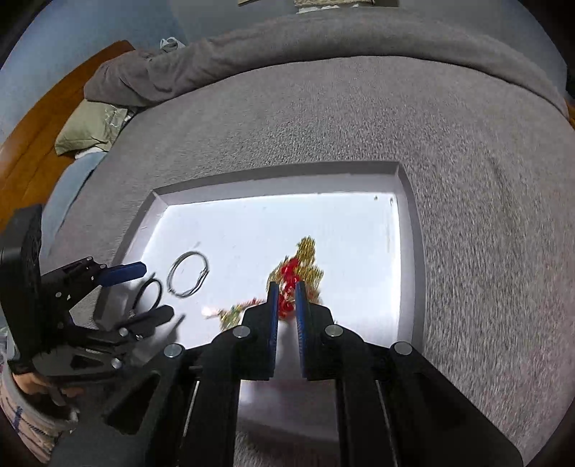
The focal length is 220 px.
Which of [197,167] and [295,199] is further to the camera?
[197,167]

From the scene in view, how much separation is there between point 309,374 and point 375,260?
0.346ft

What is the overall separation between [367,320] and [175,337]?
0.160 m

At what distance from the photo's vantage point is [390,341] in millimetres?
117

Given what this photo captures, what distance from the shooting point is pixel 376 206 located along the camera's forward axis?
0.557ft

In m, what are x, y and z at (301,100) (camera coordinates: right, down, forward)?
(0.027, -0.220, 0.311)

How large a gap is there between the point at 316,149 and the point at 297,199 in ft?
0.251

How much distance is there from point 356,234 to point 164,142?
46.1 centimetres

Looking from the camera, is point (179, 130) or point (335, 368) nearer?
point (335, 368)

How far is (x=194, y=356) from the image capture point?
6.6 centimetres

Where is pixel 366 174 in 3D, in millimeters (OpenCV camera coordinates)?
(65, -49, 163)

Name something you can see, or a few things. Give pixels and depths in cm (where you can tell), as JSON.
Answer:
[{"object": "green pillow", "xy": [89, 129]}, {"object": "black hair tie", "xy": [147, 294]}, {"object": "silver bangle", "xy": [188, 273]}, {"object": "blanket", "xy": [467, 216], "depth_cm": 13.9}, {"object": "wooden board", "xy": [32, 150]}, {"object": "white tray", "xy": [252, 222], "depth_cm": 20.5}]

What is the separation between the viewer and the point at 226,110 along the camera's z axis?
383 mm

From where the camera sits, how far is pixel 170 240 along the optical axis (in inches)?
9.18

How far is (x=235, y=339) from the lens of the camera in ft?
0.243

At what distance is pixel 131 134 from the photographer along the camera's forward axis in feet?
1.917

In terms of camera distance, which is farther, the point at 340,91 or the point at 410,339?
the point at 340,91

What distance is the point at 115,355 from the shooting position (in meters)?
0.100
